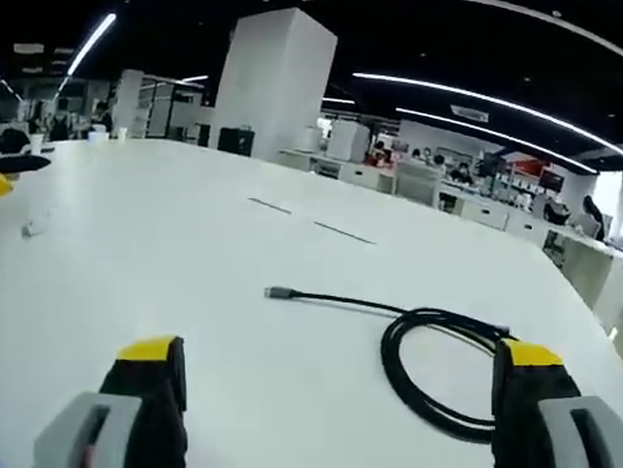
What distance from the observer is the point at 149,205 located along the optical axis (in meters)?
0.434

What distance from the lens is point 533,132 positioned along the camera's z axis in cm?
394.3

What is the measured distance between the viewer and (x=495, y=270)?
1.440 ft

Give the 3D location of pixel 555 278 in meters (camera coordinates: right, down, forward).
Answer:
(0.574, 0.113, 0.455)

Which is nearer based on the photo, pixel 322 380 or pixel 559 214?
pixel 322 380

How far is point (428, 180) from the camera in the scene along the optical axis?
184.6 cm

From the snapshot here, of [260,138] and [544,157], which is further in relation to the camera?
[544,157]

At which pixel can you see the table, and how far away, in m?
(167, 245), 0.312 m

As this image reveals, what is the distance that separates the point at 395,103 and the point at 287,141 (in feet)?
9.499

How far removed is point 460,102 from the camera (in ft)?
14.230

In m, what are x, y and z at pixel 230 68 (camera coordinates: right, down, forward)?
(-1.184, -2.270, 3.203)

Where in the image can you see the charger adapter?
[35, 224]

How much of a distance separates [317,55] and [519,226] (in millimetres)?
3245

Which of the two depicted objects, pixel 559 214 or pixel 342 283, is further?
pixel 559 214

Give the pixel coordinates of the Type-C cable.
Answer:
[426, 356]

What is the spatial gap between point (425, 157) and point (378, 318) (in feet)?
18.244

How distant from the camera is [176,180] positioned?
646 mm

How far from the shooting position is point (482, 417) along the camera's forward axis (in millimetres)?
136

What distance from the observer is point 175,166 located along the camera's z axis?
843 mm

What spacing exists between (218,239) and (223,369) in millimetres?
229
